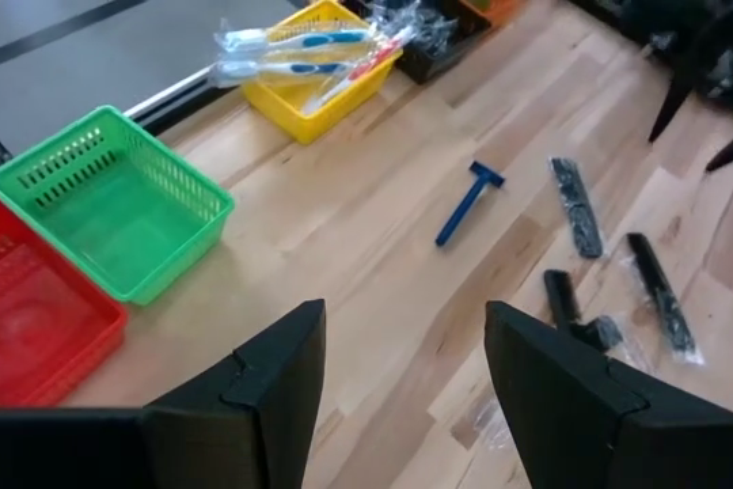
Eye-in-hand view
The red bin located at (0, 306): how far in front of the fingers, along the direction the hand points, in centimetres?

roughly 20.6 cm

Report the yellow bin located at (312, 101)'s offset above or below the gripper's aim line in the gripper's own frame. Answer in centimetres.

up: 4.3 cm

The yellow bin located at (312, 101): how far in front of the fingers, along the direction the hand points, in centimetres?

roughly 38.7 cm

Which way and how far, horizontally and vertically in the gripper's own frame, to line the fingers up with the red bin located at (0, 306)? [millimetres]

left: 293 mm; down: 103 mm

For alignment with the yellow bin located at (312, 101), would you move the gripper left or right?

left

